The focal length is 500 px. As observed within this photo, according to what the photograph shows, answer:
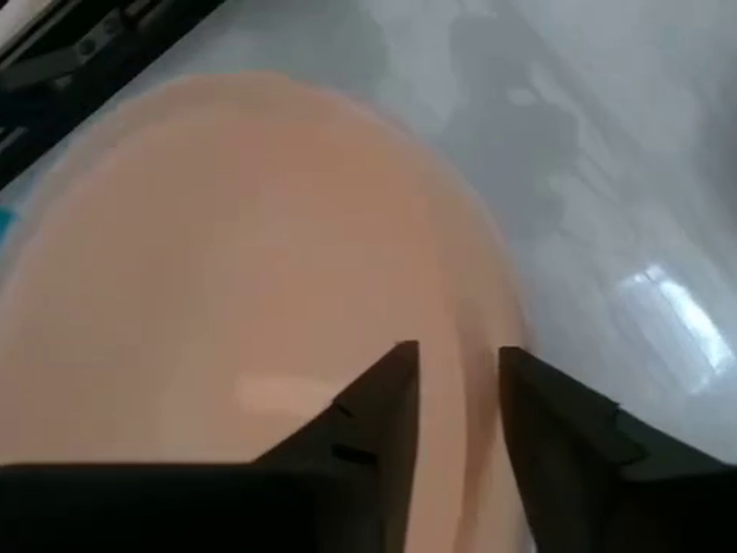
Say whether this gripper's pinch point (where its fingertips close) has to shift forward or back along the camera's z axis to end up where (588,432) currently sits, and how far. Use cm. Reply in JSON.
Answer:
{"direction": "back", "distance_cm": 4.5}

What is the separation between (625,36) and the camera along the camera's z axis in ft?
0.712

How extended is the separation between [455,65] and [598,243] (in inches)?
4.67

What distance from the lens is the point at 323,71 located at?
28.7cm

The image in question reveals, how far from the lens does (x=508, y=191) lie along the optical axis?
0.227 meters

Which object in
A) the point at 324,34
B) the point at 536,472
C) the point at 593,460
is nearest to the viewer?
the point at 593,460

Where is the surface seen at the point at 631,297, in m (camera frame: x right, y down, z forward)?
(0.108, 0.009, 0.195)

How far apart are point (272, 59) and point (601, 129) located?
0.196 meters

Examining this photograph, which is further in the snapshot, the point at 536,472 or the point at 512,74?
the point at 512,74

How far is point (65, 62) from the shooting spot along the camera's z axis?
1.089 ft

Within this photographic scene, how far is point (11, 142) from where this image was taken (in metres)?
0.363

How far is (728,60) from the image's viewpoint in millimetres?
196

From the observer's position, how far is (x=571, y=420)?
67 mm

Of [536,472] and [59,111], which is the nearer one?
[536,472]

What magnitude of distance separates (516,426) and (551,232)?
0.145m

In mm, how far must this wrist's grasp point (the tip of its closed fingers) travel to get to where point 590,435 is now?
46

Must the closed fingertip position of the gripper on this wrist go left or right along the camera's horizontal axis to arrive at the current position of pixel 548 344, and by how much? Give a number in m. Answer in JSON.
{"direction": "right", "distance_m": 0.056}

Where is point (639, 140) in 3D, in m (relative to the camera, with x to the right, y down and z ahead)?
(0.118, -0.059, 0.205)

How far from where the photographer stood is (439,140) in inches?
9.71

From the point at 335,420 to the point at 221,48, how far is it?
317 mm

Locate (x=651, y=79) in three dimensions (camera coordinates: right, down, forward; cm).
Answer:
(12.5, -8.7, 20.8)

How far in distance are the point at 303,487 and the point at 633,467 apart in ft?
0.133

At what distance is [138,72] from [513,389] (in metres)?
0.354

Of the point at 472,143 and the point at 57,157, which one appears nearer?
the point at 472,143

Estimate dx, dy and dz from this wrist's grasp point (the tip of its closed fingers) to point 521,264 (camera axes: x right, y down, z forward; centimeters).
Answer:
(4.8, -2.4, 11.0)

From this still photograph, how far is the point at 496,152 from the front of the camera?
0.765ft

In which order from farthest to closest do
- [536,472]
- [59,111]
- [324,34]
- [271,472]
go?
[59,111], [324,34], [536,472], [271,472]
